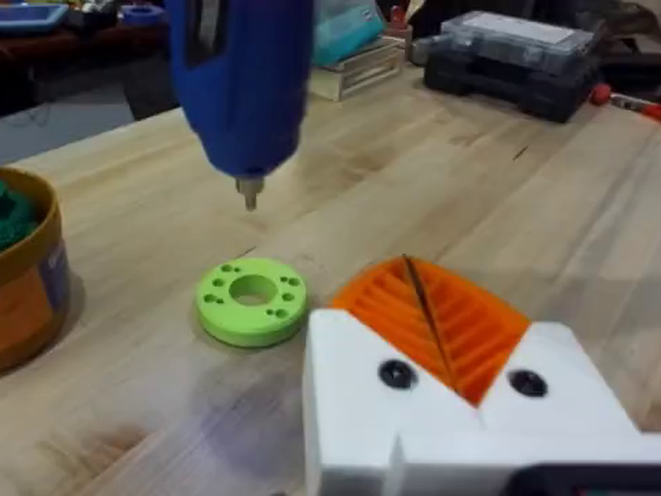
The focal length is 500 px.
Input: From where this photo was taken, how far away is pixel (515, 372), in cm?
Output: 15 centimetres
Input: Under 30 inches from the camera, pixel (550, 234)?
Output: yes
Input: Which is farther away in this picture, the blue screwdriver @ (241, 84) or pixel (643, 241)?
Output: pixel (643, 241)
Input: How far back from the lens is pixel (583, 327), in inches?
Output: 17 inches
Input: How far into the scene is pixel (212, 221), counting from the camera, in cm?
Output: 50 centimetres
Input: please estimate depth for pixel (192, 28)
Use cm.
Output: 15 centimetres
